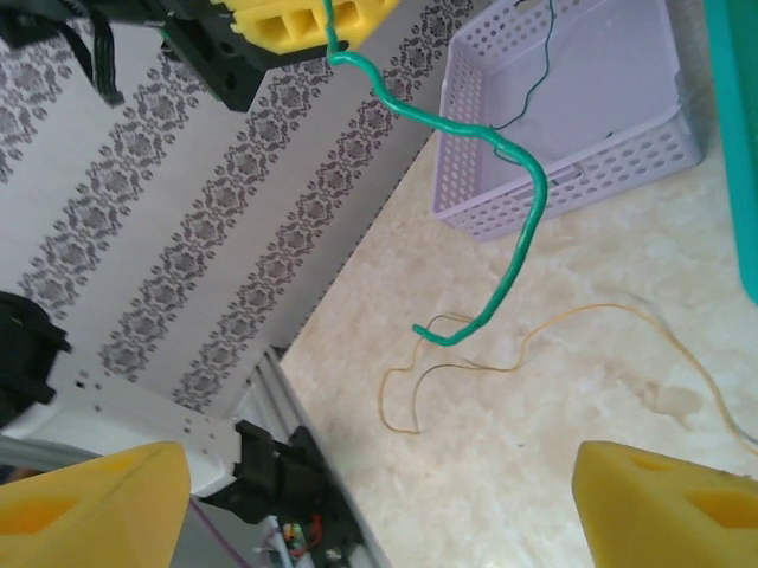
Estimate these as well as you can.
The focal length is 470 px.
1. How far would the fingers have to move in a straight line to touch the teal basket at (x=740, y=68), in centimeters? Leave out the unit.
36.7
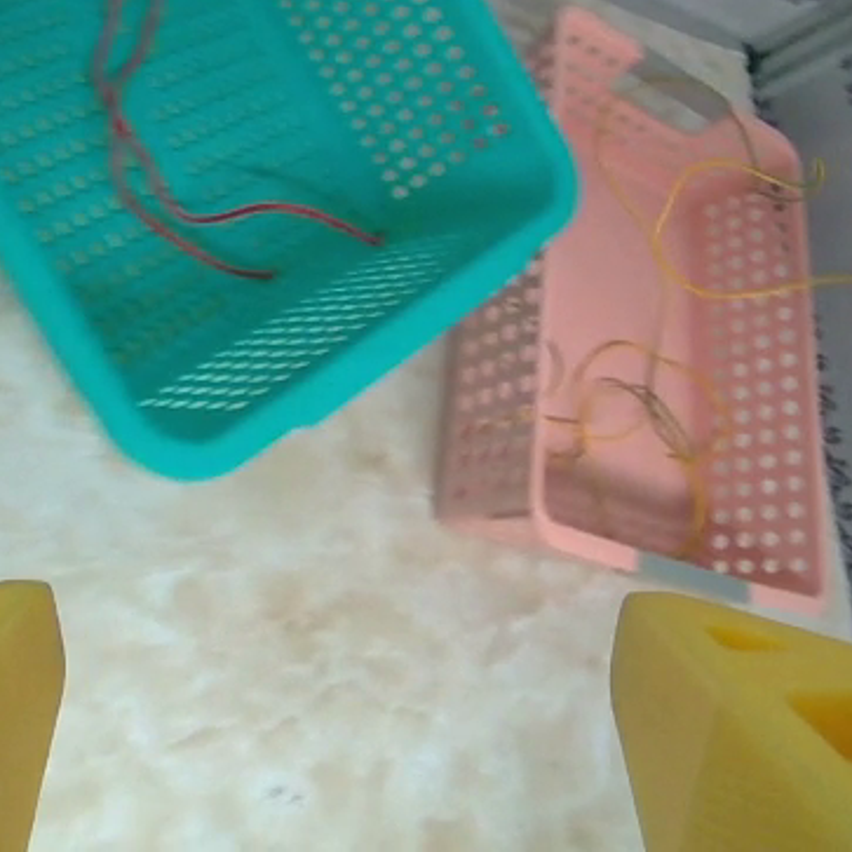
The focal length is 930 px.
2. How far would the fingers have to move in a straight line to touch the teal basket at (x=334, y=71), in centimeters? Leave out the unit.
41.9
